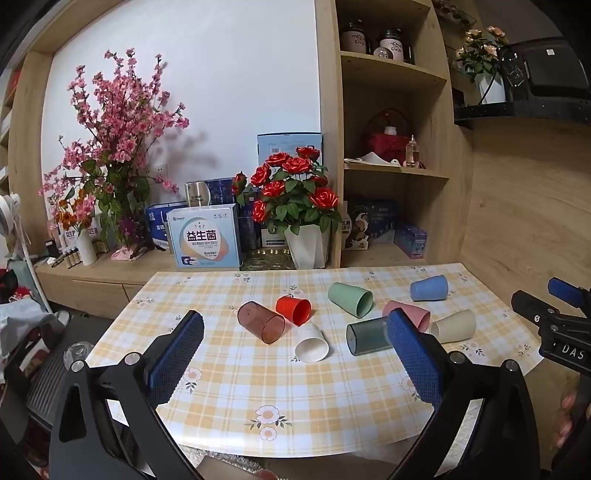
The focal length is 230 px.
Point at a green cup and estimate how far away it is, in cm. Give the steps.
Location: (350, 299)
Edges: (344, 310), (357, 286)
Apparent size = sqrt((357 - 344)^2 + (310 - 286)^2) = 27 px
Actual size ≈ 6.7 cm
Depth = focal length * actual size / apparent size = 230 * 6.7 / 27 = 57.1 cm
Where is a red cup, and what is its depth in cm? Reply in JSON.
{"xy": [294, 310], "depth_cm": 49.3}
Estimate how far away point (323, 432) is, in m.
0.263
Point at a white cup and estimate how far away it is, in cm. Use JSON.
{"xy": [311, 342], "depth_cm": 40.8}
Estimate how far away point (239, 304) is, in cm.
59.7
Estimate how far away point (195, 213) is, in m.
0.775
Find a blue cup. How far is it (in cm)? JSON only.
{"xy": [429, 289], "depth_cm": 54.2}
